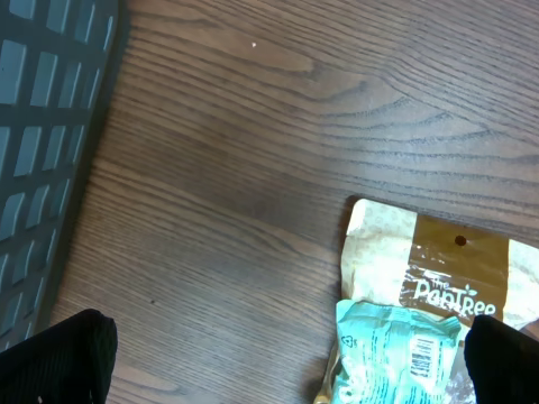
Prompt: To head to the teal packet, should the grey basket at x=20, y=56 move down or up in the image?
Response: down

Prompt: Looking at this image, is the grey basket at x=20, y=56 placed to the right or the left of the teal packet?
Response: left

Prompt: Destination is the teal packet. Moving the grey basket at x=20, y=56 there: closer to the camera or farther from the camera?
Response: farther

